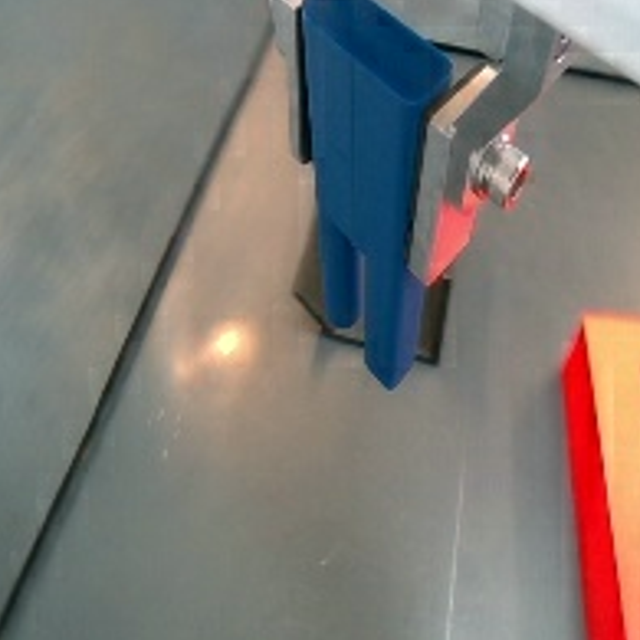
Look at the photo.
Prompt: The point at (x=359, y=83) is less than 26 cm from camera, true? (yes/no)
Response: Yes.

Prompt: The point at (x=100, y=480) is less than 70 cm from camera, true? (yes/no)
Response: Yes.

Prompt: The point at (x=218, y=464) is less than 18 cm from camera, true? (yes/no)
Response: No.

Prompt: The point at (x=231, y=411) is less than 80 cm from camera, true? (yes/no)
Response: Yes.

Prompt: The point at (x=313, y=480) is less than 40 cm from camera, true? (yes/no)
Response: Yes.

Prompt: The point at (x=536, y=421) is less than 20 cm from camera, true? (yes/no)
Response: No.

